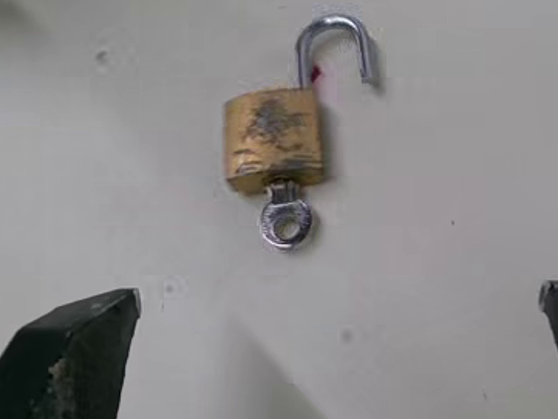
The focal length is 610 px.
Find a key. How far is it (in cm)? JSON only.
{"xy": [288, 218], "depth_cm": 14.4}
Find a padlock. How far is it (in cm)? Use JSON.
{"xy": [274, 139], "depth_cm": 14.2}
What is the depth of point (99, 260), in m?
0.149
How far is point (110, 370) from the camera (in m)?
0.089
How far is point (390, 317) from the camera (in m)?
0.130
